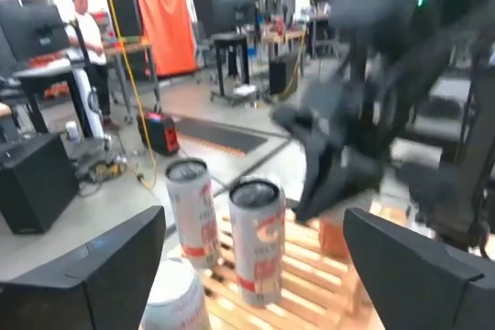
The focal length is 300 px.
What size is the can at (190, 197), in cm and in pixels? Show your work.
Real size ≈ 15.7 cm
Edges: (185, 158), (200, 268)
Size in the image = √((200 - 185)² + (268 - 158)²) = 111 px
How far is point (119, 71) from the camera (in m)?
4.10
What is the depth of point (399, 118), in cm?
25.0
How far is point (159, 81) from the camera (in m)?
5.75
